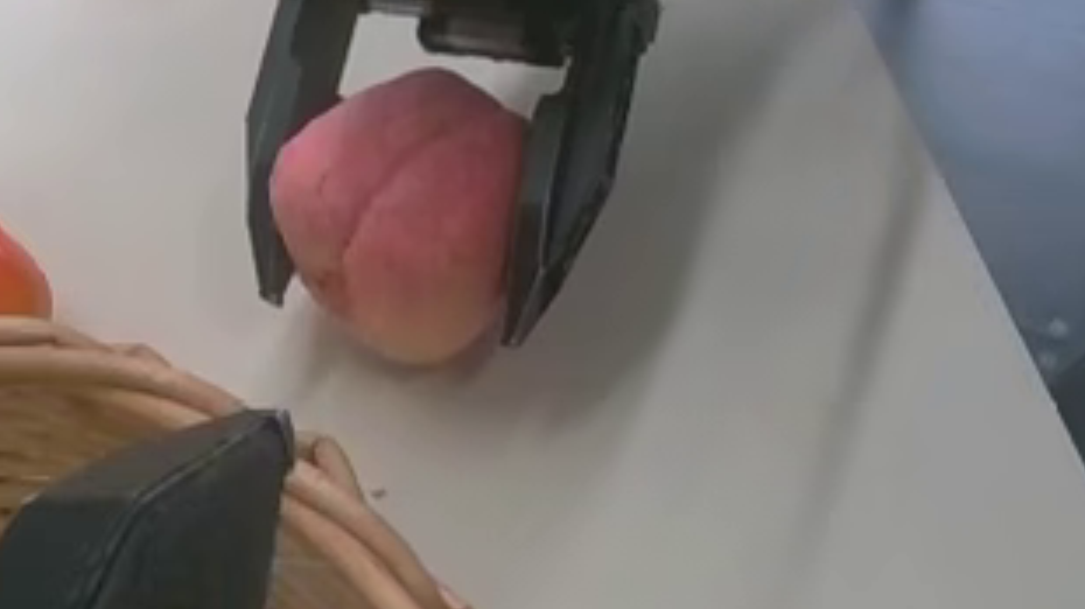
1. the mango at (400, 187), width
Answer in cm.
About 5.0 cm across.
